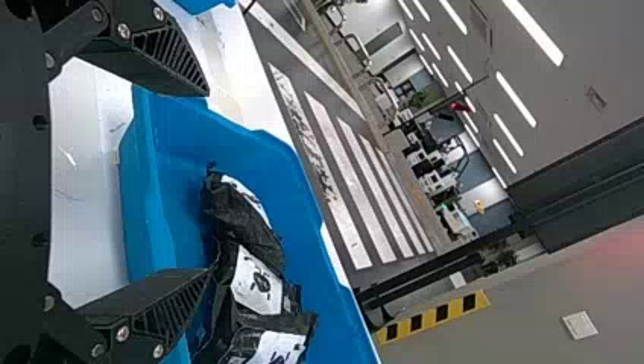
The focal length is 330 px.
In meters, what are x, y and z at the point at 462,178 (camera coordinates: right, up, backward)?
(4.091, 0.071, -9.957)

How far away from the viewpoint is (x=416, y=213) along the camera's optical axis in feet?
22.264

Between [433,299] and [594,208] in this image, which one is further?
[433,299]

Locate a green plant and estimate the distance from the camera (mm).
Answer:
(426, 96), 9081 mm

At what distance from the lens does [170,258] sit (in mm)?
215

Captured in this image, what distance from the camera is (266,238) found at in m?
0.334

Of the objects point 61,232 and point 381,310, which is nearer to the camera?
point 61,232

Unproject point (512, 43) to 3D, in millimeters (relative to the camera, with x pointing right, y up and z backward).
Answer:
(2782, 2067, -4909)

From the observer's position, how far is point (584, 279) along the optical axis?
6.128 feet

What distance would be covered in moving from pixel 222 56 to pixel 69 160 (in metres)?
0.417

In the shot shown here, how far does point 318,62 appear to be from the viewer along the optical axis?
592.8 centimetres

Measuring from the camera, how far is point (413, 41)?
8.672 metres

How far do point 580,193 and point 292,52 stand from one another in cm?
409.5

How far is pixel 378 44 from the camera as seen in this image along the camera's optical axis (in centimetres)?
875.8

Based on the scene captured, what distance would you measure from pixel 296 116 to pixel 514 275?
233.1 centimetres

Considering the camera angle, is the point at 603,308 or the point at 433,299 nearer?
the point at 603,308

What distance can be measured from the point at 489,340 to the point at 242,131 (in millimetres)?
2240

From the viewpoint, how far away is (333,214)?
2823 millimetres
